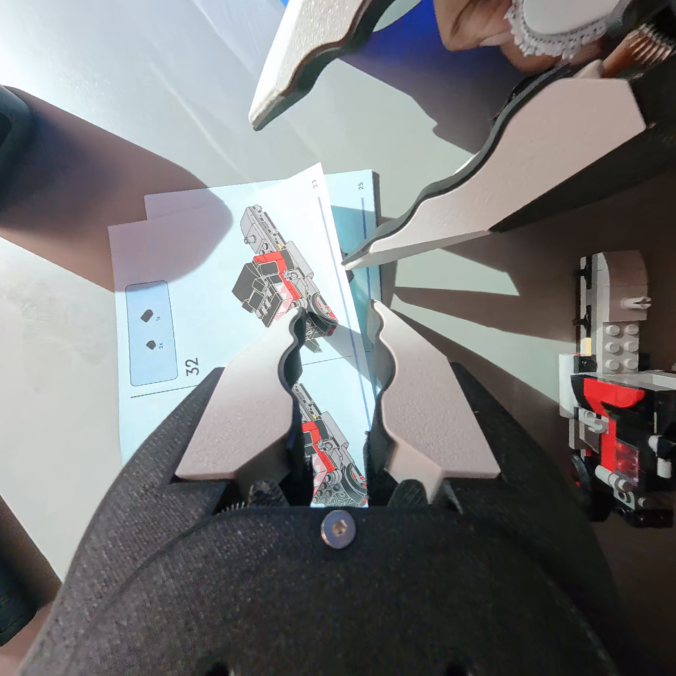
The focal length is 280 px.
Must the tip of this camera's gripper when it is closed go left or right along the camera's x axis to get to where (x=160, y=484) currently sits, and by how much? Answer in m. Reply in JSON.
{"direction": "left", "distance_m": 0.039}

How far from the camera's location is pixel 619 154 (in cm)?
7.5

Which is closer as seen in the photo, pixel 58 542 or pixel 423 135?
pixel 423 135

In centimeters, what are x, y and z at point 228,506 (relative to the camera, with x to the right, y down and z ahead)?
(-2.4, 3.7, 6.1)

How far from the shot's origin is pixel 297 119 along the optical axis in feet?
0.493

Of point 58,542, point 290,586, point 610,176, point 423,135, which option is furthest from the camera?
point 58,542

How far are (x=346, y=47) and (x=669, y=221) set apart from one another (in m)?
0.175

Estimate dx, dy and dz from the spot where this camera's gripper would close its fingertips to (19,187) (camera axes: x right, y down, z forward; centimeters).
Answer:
(-18.3, -7.0, 1.0)

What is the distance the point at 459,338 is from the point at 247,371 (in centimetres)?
11.3

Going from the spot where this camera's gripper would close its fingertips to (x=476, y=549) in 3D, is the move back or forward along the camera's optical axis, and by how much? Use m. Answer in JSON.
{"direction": "back", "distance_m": 0.105}

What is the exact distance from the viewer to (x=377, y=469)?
0.518 feet

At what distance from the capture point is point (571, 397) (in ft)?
0.464

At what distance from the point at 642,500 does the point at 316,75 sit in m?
0.212

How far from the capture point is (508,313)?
0.492 ft

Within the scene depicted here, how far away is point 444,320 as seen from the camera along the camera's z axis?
153 millimetres

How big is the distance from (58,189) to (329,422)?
0.666 ft

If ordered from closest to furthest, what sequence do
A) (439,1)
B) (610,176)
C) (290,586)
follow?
(290,586) < (610,176) < (439,1)

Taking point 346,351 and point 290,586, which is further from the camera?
point 346,351

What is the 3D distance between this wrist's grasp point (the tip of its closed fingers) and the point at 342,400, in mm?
51

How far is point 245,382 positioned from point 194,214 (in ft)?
0.391

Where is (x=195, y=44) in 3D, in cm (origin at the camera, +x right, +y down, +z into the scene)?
(-7.6, -15.6, 15.1)

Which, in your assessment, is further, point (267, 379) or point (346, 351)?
point (346, 351)

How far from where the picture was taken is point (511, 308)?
150 millimetres

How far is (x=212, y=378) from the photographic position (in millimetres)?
89

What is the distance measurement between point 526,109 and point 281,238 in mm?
113

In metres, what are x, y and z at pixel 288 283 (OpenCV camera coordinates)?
(-0.027, -0.030, 0.157)

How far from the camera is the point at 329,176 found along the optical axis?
15.1cm
